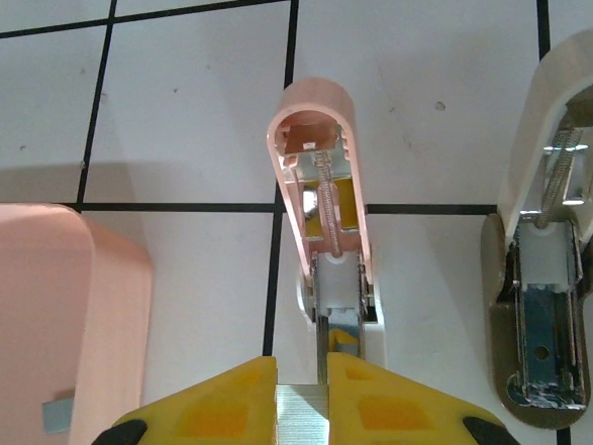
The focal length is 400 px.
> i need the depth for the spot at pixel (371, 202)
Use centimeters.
15.5 cm.
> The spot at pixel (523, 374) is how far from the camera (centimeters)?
Estimated at 11.6 cm.
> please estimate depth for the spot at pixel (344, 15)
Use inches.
Somewhere near 6.9 in.
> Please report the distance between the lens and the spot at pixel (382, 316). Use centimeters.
Looks like 13.3 cm.
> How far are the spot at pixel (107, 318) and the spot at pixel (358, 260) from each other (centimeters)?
They're about 8.6 cm apart.
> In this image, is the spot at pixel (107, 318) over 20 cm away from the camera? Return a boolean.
False
